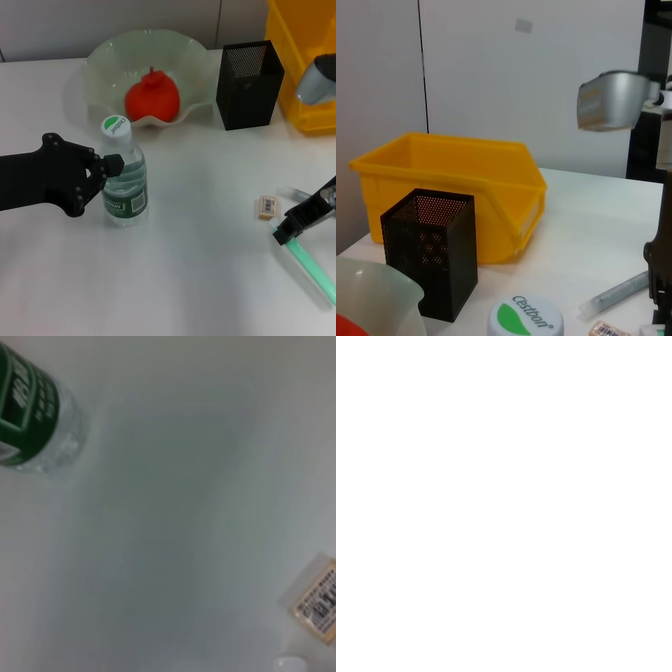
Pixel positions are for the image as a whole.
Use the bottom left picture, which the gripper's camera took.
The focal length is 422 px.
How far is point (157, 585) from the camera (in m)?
0.230
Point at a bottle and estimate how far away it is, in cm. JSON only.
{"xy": [15, 414], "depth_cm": 20.7}
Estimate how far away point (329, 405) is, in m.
0.214
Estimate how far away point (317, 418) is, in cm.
21.5
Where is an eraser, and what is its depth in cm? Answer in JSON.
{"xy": [328, 601], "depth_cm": 19.0}
